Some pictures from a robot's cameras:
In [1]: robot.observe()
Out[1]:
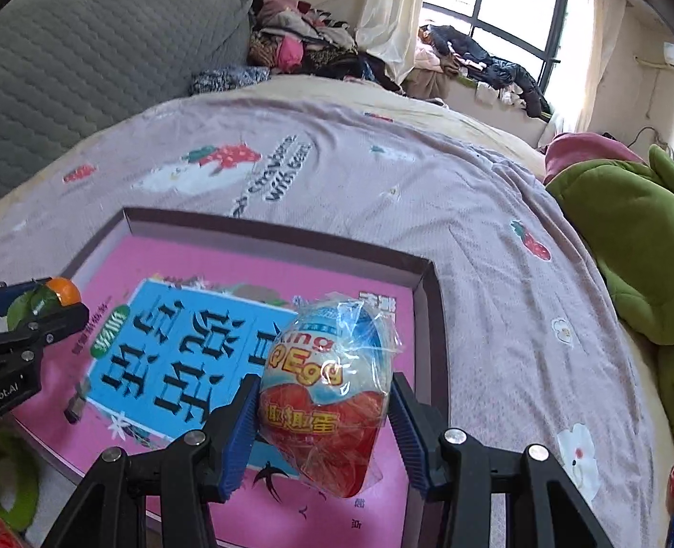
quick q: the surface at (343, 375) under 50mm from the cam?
No.
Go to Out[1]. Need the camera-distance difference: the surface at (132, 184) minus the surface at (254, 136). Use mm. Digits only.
-135
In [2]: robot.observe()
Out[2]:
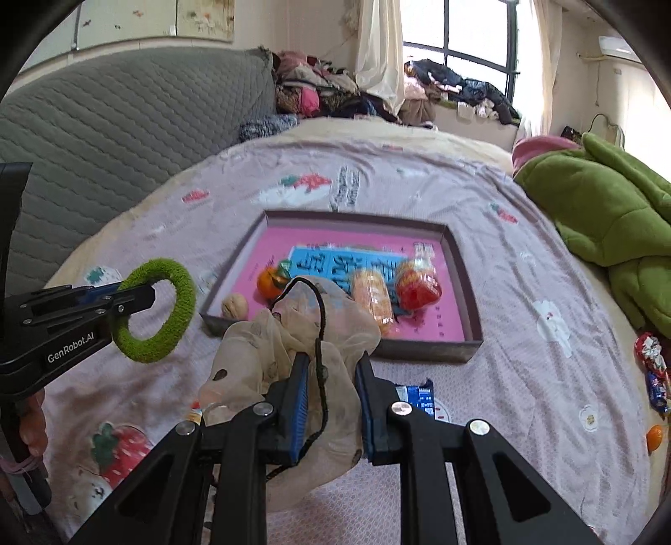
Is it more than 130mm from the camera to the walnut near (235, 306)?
Yes.
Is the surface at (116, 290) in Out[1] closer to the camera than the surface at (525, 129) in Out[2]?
Yes.
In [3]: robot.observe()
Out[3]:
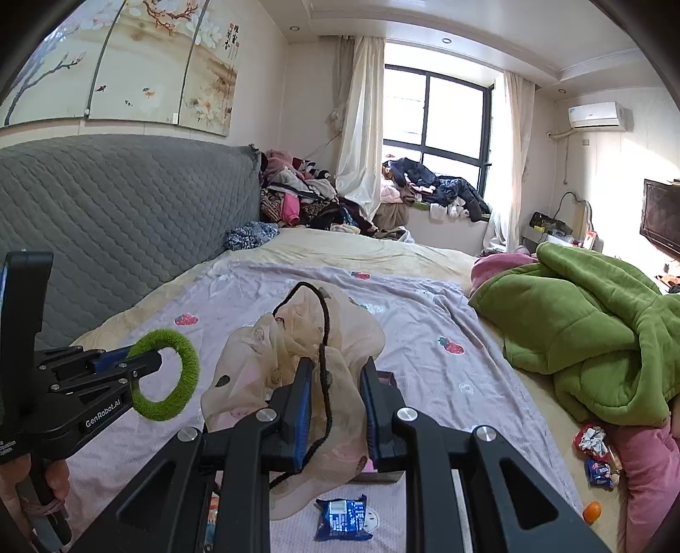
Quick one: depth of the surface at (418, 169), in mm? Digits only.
2813
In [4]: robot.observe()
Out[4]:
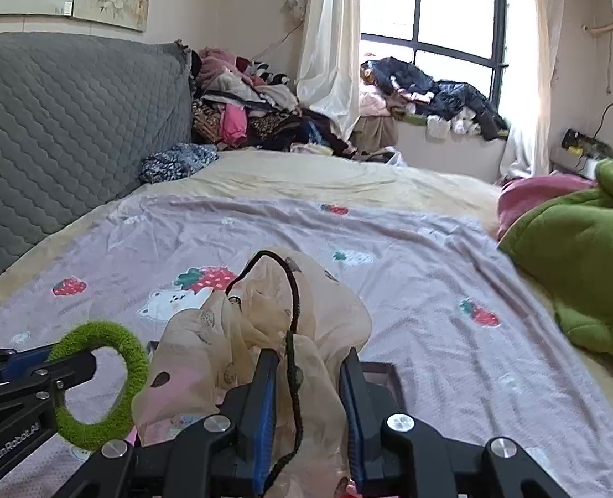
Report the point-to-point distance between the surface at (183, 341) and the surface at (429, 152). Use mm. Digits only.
2792
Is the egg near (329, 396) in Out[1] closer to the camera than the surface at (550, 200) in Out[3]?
Yes.
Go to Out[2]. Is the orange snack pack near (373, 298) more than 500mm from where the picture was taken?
No.
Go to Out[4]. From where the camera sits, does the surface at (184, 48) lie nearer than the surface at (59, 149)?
No.
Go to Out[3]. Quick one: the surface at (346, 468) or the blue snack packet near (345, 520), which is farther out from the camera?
blue snack packet near (345, 520)
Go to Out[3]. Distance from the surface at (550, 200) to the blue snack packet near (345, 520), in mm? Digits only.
3568
